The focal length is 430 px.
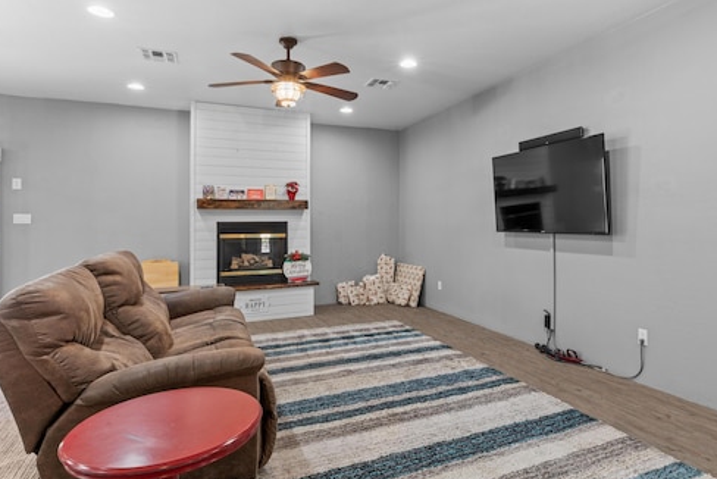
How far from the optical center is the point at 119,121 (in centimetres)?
582

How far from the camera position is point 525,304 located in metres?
4.28

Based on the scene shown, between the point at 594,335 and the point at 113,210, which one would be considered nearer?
the point at 594,335

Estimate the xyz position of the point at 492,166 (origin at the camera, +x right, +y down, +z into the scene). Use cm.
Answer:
(146, -79, 453)

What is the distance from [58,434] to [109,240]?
4.51m

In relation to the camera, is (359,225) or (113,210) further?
(359,225)

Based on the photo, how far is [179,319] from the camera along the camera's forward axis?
11.8ft

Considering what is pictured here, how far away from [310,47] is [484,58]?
1596 mm

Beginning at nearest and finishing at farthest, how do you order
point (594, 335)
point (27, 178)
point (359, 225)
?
1. point (594, 335)
2. point (27, 178)
3. point (359, 225)

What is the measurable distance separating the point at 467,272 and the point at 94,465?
178 inches

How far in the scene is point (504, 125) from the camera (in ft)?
14.9

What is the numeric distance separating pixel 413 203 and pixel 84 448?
5.58 meters

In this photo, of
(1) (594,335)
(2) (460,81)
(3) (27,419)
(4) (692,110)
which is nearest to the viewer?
(3) (27,419)

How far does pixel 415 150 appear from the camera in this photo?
6539 millimetres

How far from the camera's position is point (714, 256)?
2599 mm

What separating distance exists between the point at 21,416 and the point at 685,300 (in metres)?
3.69

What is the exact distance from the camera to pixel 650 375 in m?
3.01

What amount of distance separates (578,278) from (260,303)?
12.5 ft

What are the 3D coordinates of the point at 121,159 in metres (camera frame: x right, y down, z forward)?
(-2.98, -1.02, 5.83)

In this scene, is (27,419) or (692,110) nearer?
(27,419)

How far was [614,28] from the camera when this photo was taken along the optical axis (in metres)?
3.24

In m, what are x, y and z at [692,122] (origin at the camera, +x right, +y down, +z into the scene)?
(2.27, -0.79, 2.71)

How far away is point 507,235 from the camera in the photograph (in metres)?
4.55
